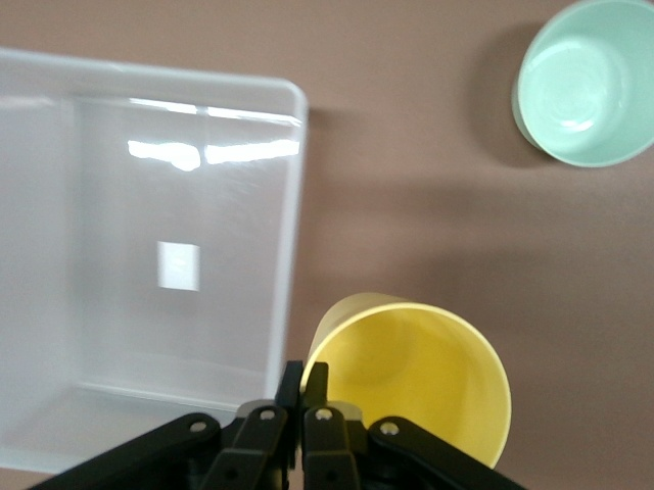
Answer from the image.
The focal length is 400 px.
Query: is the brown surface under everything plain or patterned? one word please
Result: plain
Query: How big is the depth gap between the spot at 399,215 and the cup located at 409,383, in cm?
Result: 14.7 centimetres
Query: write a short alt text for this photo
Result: a robot gripper reaches toward a cup beside a clear plastic bin on a brown surface.
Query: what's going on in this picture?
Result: a black gripper is at the rim of a yellow cup, with a clear plastic bin on the left and a mint green cup at the top right.
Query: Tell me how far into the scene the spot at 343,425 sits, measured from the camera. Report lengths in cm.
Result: 11.4 centimetres
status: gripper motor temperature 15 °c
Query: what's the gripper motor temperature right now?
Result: 15 °c
